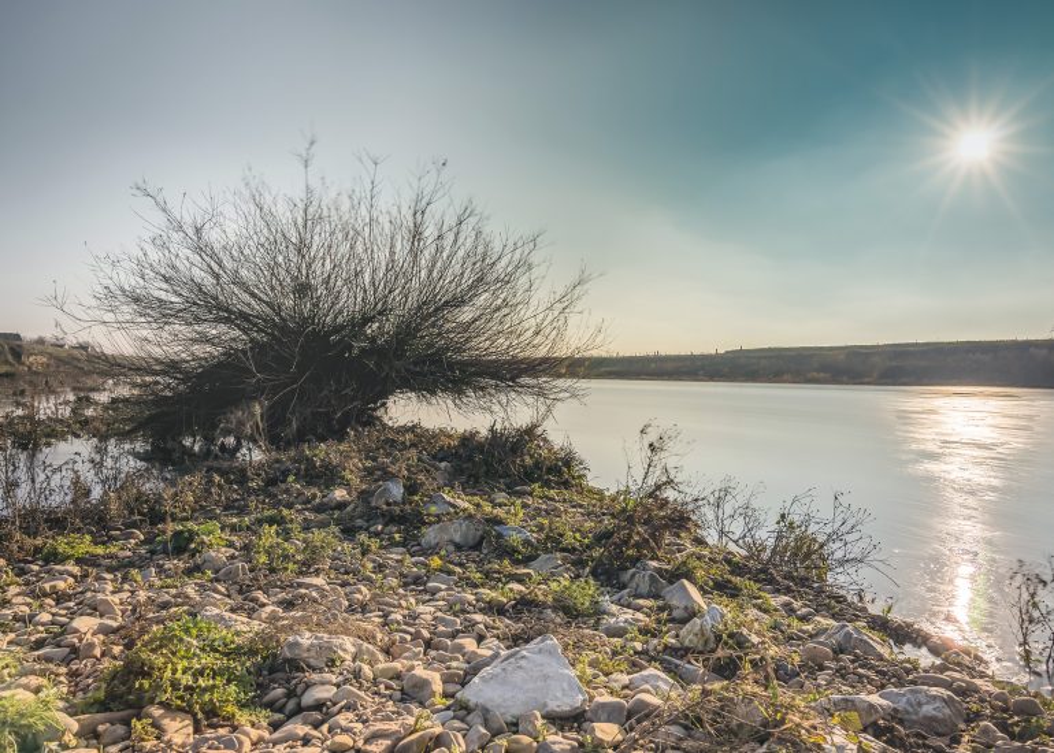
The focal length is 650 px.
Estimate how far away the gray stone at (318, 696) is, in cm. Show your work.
Edges: (299, 702), (336, 688)
Actual span ≈ 16.7 cm
Apparent span = sqrt((336 - 299)^2 + (702 - 688)^2) = 40 px
Distance = focal length * actual span / apparent span = 650 * 16.7 / 40 = 271.4 cm
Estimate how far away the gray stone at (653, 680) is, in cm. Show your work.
Edges: (627, 677), (678, 685)
Actual span ≈ 24.1 cm
Apparent span = sqrt((678 - 627)^2 + (685 - 677)^2) = 52 px
Distance = focal length * actual span / apparent span = 650 * 24.1 / 52 = 301.3 cm
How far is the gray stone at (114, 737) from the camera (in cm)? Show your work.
Edges: (98, 739), (130, 730)
Actual span ≈ 12.1 cm
Apparent span = sqrt((130 - 98)^2 + (739 - 730)^2) = 33 px
Distance = focal length * actual span / apparent span = 650 * 12.1 / 33 = 238.3 cm
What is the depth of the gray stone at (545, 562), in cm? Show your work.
Edges: (527, 566), (562, 562)
Actual span ≈ 27.0 cm
Apparent span = sqrt((562 - 527)^2 + (566 - 562)^2) = 35 px
Distance = focal length * actual span / apparent span = 650 * 27.0 / 35 = 501.4 cm
